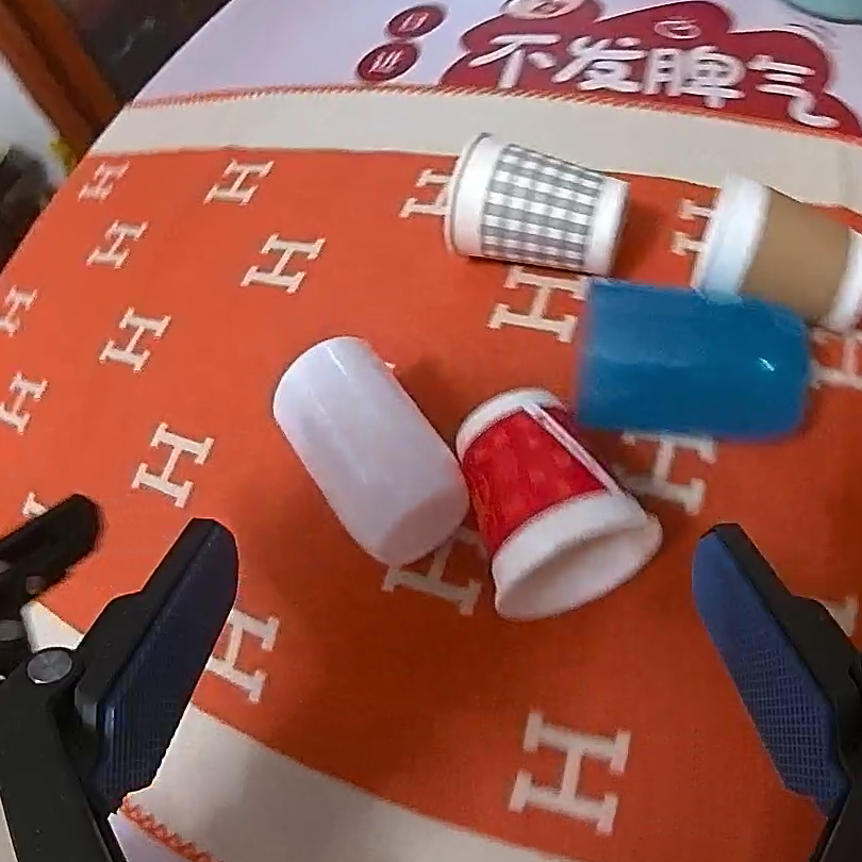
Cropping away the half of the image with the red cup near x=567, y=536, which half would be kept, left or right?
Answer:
left
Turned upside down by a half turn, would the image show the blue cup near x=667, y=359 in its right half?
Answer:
no
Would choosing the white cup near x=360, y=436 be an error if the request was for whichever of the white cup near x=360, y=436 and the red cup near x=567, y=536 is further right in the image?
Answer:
yes
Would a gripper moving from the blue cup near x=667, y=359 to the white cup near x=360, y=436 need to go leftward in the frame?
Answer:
yes
